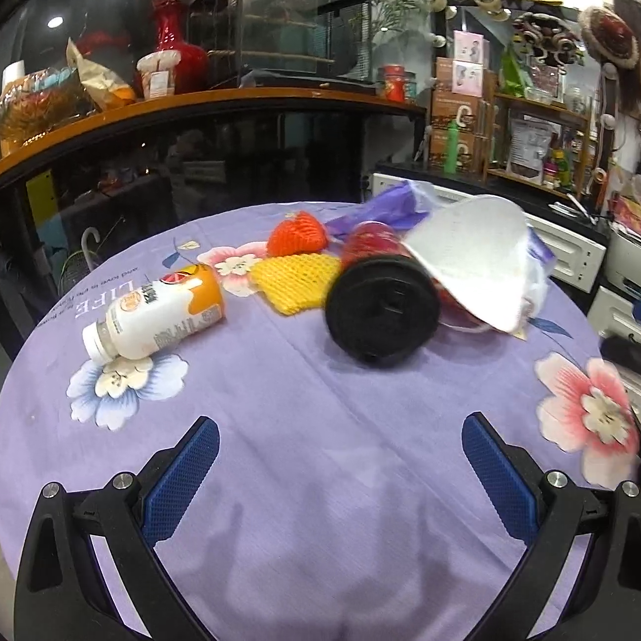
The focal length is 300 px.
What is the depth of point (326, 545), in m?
0.134
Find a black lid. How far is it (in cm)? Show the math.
Pixel: (382, 303)
Edge pixels: (339, 344), (426, 272)
Span in the image = √((426 − 339)² + (344 − 272)²) = 113 px
Actual span ≈ 8.2 cm
Distance from the camera = focal length × actual span / span in the image = 300 × 8.2 / 113 = 21.8 cm
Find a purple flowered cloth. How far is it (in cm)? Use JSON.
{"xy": [340, 515], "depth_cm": 14.8}
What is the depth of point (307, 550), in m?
0.131
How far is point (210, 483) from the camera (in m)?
0.159
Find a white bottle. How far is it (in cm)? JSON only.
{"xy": [171, 308], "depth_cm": 22.8}
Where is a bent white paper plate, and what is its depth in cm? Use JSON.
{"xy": [472, 243], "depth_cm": 24.4}
